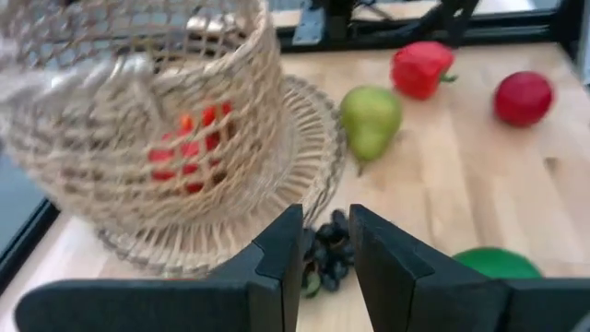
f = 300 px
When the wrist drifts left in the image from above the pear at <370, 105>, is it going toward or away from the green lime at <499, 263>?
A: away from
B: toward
A: away from

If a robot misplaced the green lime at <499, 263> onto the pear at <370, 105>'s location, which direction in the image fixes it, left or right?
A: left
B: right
B: right

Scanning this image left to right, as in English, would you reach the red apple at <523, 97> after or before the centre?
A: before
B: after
B: after

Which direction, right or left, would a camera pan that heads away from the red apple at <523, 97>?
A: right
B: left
B: left

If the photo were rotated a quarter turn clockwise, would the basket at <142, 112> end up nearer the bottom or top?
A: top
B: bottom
A: top

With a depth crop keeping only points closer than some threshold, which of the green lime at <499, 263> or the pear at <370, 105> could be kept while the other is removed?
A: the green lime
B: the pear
A: the green lime

